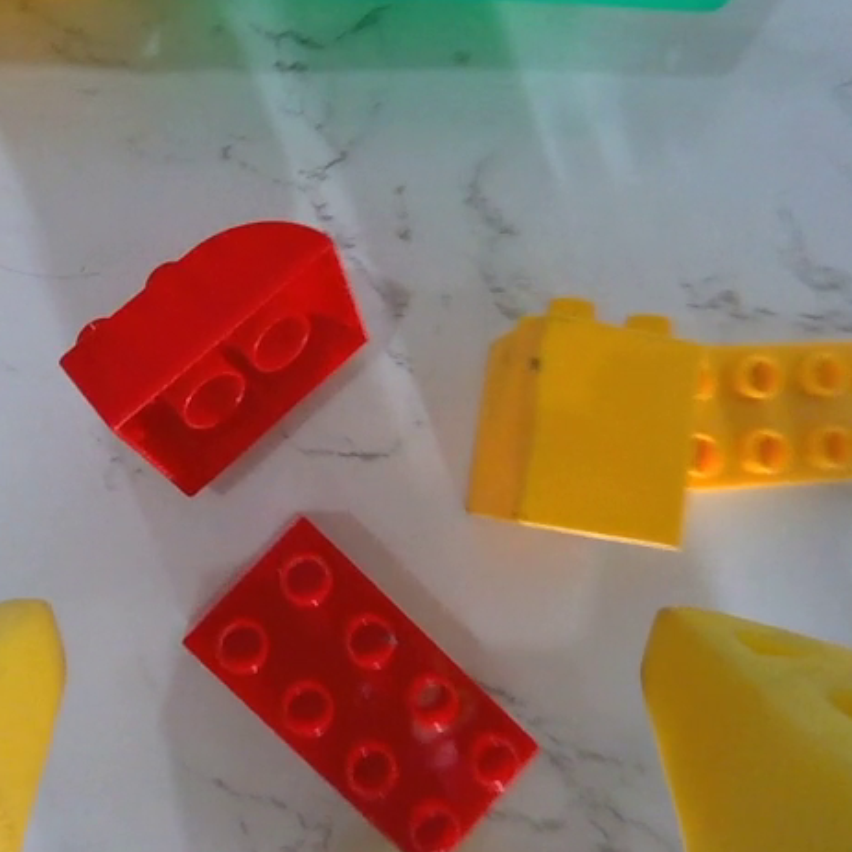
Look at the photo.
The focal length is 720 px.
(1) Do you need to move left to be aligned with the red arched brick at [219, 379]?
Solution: Yes.
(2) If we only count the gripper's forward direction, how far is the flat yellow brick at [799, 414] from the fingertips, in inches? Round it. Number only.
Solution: 3
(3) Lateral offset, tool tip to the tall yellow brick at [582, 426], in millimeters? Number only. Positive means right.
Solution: 40
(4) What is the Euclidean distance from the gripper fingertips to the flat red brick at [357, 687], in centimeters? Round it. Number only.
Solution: 4
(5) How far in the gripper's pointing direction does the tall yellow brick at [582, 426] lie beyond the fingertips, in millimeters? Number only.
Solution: 43
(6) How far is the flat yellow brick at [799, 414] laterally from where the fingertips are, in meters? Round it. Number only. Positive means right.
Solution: 0.10
